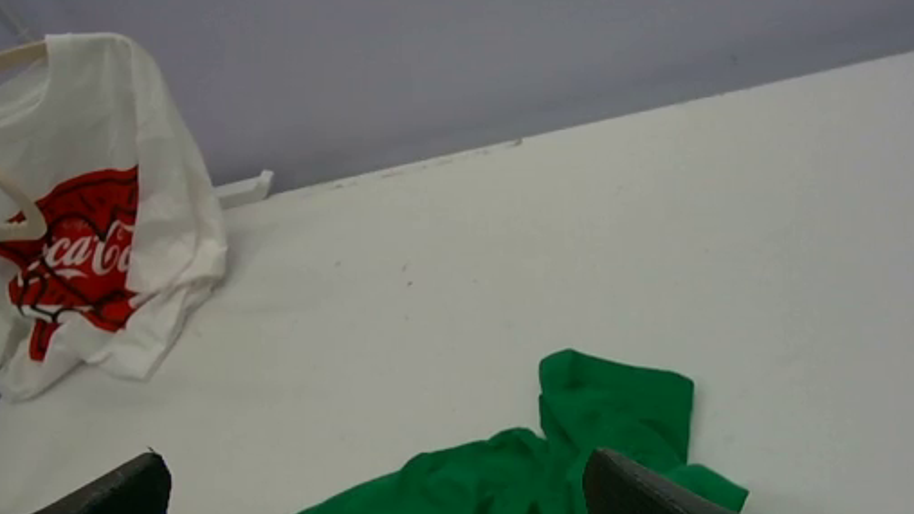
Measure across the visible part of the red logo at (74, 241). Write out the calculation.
True span ≈ 18.5 cm
Endpoints: (54, 187), (109, 330)
Span in the image = √((109 - 54)² + (330 - 187)²) = 153 px
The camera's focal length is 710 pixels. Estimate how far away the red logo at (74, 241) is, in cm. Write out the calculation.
Depth = focal length × true span / span in the image = 710 × 18.5 / 153 = 85.8 cm
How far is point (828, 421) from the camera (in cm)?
45.5
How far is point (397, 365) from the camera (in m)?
0.65
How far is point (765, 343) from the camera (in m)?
0.51
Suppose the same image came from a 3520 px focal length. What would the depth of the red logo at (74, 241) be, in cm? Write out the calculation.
Depth = focal length × true span / span in the image = 3520 × 18.5 / 153 = 425.6 cm
